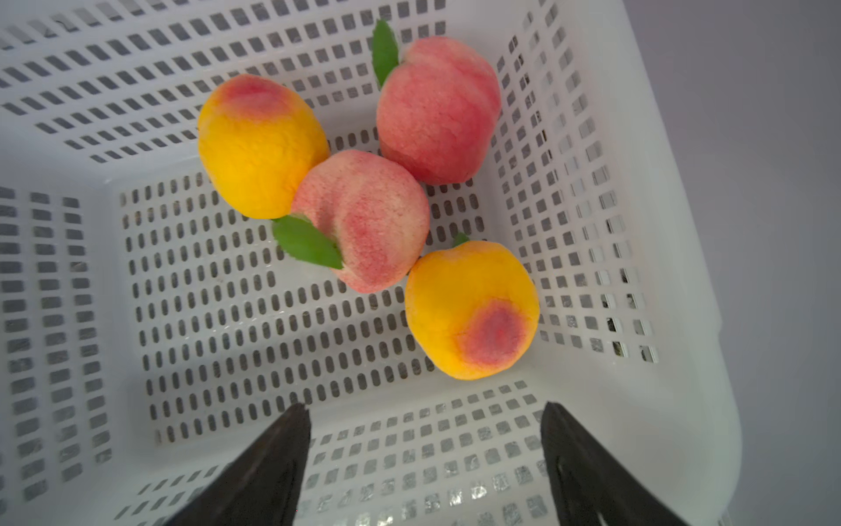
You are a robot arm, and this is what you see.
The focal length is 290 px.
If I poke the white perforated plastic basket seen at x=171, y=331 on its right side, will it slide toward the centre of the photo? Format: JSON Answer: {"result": "no"}
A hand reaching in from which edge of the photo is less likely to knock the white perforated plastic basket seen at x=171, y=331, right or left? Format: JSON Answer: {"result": "right"}
